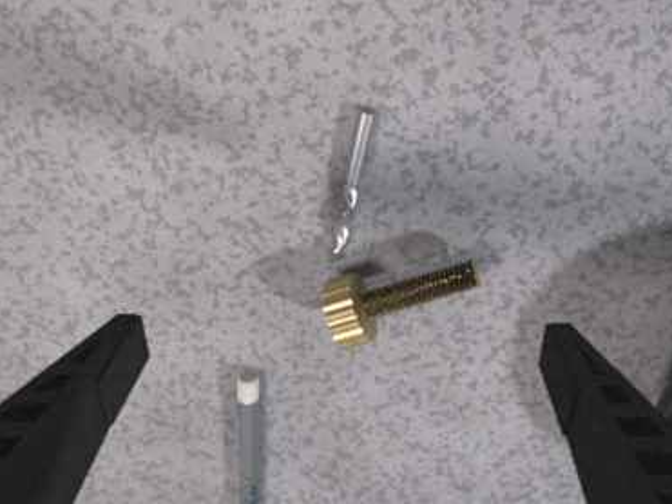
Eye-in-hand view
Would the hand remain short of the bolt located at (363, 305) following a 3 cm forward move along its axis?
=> Yep
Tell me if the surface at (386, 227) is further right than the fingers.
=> Yep
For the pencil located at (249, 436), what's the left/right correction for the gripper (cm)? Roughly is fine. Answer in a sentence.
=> The horizontal offset in the image from the tool tip to the pencil located at (249, 436) is 5 cm left.
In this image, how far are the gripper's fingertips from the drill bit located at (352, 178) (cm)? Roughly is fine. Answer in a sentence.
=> The distance separating the drill bit located at (352, 178) from the fingertips is 8 cm.
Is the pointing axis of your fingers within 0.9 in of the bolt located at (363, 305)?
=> Nope
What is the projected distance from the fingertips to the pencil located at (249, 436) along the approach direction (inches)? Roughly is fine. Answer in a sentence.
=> The remaining forward travel before the fingers are even with the pencil located at (249, 436) is 3 in.
